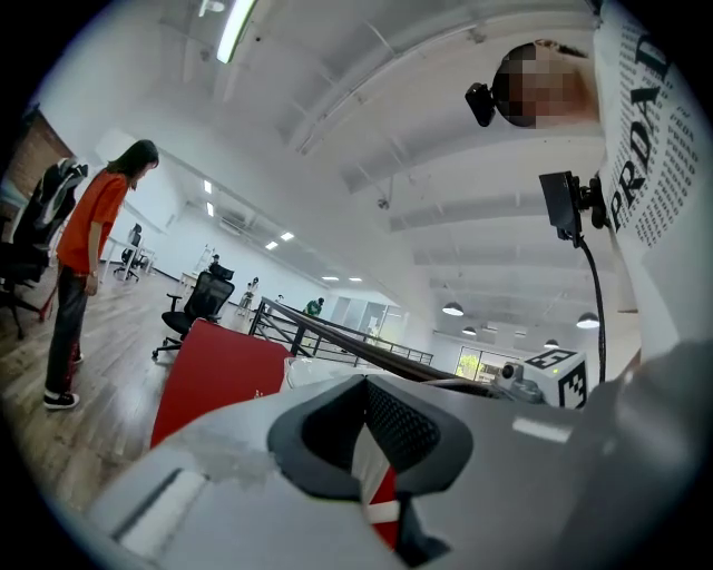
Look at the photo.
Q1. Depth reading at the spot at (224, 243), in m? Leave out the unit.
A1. 4.47

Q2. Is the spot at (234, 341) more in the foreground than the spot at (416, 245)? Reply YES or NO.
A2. YES

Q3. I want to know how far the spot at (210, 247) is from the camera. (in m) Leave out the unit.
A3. 4.20

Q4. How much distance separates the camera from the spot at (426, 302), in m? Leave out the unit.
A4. 5.55

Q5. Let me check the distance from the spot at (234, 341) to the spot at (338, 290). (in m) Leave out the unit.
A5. 5.21

